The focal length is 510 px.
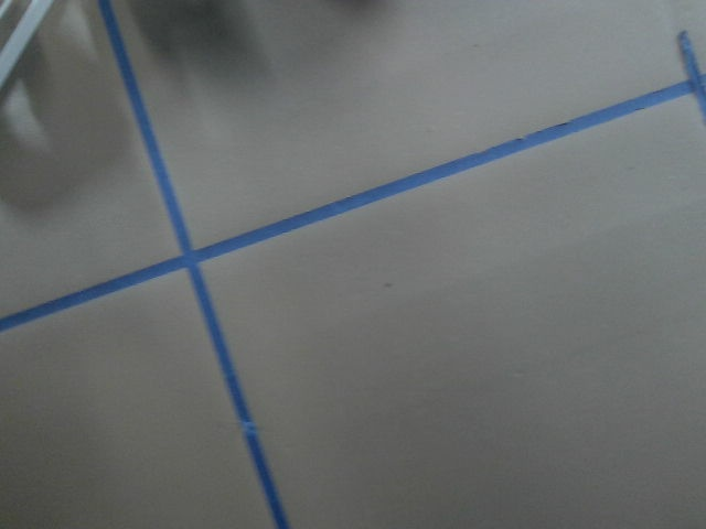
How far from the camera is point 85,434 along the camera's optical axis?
0.399m

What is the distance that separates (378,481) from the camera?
15.11 inches

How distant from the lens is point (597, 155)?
378 millimetres

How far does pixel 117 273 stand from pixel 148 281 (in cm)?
2.5

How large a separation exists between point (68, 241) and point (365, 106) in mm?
255

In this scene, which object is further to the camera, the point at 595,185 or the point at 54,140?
the point at 54,140

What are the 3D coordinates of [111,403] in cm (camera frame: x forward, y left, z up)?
(39.8, 18.7, -10.6)

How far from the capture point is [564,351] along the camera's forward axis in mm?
377

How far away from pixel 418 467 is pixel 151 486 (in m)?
0.205

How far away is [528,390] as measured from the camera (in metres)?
0.378

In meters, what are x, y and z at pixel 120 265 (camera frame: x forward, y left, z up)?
(0.400, 0.181, 0.002)

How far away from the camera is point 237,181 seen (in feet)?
1.297

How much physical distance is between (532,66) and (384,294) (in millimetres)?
203

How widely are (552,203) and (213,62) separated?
11.01 inches

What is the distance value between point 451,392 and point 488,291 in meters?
0.080

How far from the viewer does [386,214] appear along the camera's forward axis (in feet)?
1.271

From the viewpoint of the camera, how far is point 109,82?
403 mm

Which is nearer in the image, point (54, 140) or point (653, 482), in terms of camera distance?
point (653, 482)

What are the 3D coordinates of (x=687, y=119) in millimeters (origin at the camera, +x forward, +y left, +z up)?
(375, -245, 109)

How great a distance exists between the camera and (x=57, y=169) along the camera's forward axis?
0.404m
